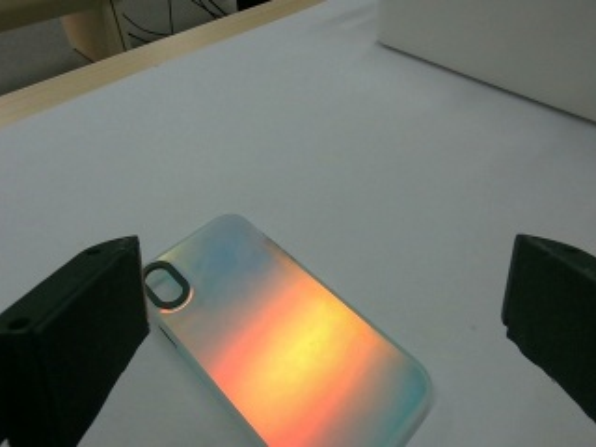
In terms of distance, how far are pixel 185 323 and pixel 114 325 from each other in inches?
5.10

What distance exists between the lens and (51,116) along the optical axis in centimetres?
32.6

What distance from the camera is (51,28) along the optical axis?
2.098 meters

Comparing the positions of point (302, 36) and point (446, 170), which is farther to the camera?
point (302, 36)

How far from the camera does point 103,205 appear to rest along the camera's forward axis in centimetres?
25.7

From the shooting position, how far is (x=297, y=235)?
0.803 feet

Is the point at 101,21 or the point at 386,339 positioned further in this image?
the point at 101,21

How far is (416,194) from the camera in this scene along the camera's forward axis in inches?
10.73

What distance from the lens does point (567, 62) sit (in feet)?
1.011

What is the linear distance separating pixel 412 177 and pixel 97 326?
0.248 metres

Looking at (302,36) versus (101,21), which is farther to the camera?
(101,21)

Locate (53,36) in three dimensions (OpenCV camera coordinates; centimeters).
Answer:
(-125.1, -95.6, 203.2)

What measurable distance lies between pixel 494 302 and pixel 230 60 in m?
0.329

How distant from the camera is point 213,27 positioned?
0.507 metres

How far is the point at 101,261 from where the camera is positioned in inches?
3.09

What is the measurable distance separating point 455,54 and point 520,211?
0.594 feet

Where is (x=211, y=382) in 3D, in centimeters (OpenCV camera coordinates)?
(-3.9, 7.2, 18.1)
